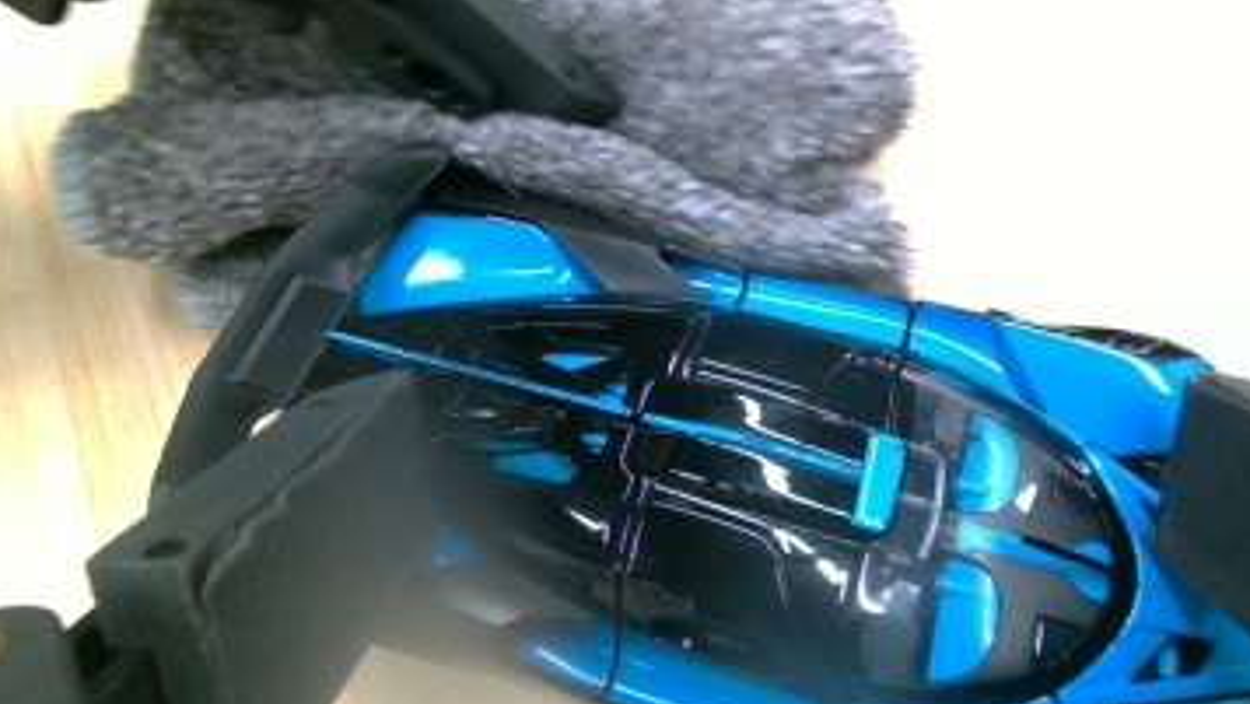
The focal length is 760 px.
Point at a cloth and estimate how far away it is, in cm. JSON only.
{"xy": [737, 33], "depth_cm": 10.9}
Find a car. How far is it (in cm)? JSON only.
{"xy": [793, 495], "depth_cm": 8.6}
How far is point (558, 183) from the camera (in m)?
0.114
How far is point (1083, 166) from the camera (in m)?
0.148
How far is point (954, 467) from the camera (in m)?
0.095
